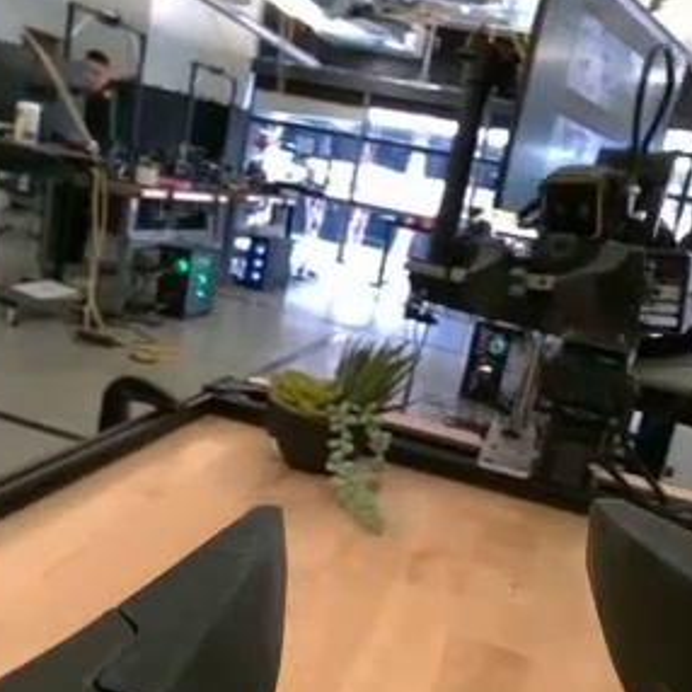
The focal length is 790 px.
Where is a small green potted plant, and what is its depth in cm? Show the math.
Pixel: (330, 431)
Edges: (268, 412), (389, 437)
Span in pixels = √((389 - 268)² + (437 - 412)²) = 124 px
Actual span ≈ 10.8 cm
Depth = focal length · actual span / span in pixels = 790 · 10.8 / 124 = 68.8 cm
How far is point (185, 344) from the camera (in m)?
4.344
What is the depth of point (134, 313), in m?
4.852
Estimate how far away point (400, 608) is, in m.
0.501
